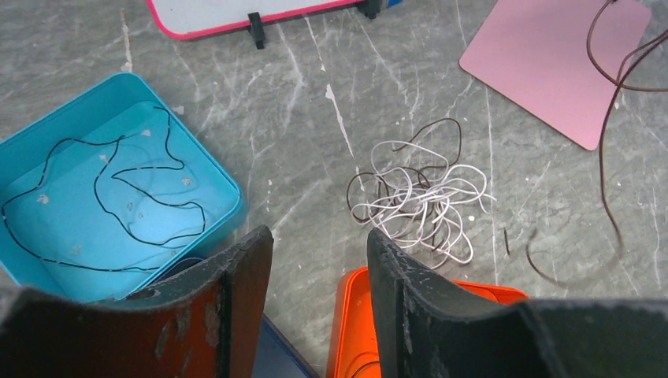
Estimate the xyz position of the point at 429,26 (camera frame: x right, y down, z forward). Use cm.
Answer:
(13.6, -23.2, 47.5)

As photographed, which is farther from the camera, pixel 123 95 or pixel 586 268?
pixel 586 268

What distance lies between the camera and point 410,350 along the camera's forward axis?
0.07m

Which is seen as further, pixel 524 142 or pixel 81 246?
pixel 524 142

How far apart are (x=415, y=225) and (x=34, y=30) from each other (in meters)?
0.49

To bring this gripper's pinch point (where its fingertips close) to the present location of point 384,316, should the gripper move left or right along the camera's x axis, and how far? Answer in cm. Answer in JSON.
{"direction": "right", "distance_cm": 2.1}

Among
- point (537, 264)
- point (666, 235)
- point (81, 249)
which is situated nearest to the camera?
point (81, 249)

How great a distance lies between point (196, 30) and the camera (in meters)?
0.39

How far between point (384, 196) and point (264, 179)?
0.452 ft

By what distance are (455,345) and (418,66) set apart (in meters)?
0.46

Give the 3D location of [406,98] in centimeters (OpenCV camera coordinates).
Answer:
(9.5, -12.0, 43.7)

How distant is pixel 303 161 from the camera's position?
392 millimetres

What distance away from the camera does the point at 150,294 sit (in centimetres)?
7.4

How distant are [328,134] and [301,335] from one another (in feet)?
0.74

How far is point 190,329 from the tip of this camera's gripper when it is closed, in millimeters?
89

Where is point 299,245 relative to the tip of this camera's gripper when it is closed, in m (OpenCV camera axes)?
(-0.030, 0.041, 0.216)

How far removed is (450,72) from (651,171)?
0.31 m

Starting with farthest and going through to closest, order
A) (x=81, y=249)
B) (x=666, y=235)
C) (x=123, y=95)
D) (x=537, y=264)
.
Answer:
(x=666, y=235), (x=537, y=264), (x=123, y=95), (x=81, y=249)

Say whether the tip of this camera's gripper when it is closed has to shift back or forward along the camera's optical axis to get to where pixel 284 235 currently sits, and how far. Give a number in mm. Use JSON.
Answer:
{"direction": "forward", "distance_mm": 217}

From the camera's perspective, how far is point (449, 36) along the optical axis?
0.47 meters

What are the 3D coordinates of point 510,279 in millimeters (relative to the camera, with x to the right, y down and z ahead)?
(204, 102, 388)

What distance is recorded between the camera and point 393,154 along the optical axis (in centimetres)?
41.1

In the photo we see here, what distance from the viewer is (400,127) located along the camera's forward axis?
423 mm

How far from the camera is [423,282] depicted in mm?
85

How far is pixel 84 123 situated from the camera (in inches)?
13.72

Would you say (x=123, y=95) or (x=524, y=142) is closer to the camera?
(x=123, y=95)

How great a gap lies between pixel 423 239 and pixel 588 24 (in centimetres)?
44.7
